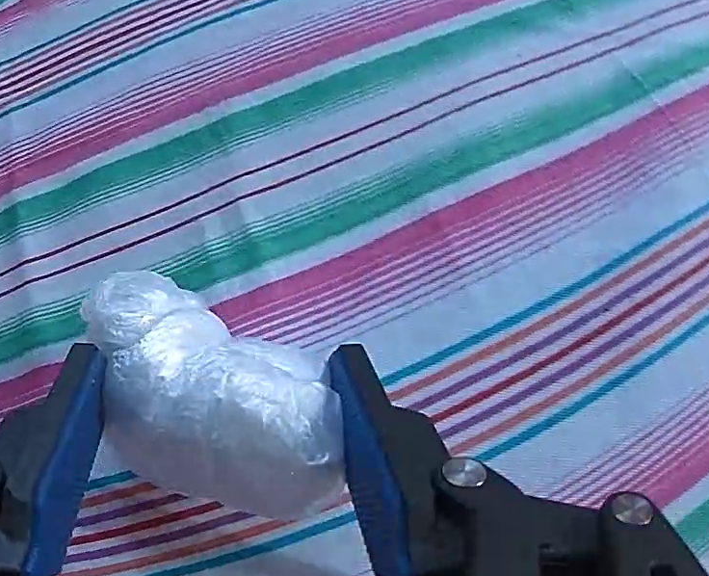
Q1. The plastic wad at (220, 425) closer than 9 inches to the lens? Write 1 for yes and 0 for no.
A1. 1

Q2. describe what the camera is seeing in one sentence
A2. A gripper with black and blue jaws is holding a bundle of crumpled clear plastic over a multicolored striped cloth.

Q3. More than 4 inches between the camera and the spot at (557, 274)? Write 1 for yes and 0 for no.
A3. 1

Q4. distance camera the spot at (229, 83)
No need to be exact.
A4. Approximately 8 inches

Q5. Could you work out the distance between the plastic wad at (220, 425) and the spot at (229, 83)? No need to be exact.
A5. Approximately 5 inches

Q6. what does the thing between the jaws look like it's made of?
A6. thin clear or whitish plastic

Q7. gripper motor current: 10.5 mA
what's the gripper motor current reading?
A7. 10.5 mA

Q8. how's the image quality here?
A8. a bit soft, but clear enough

